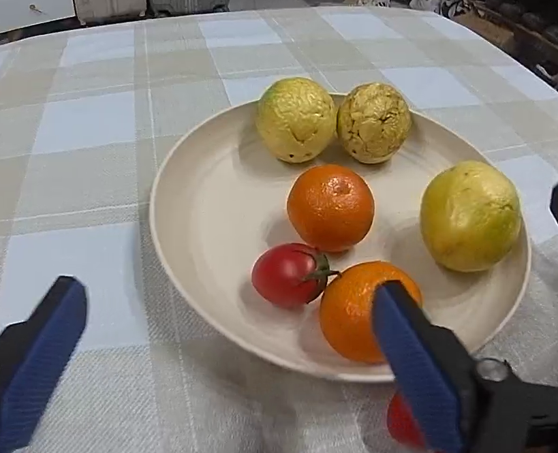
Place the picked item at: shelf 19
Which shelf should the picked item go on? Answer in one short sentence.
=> The picked item should go on shelf 19.
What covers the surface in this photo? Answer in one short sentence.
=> The surface is covered with a checked cloth in pale and beige tones.
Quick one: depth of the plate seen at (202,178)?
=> 0.257 m
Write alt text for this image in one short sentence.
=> A gripper reaches toward a cream plate holding oranges, a tomato and yellowish round fruit.
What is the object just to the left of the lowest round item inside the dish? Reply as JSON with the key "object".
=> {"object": "red tomato with a green stem"}
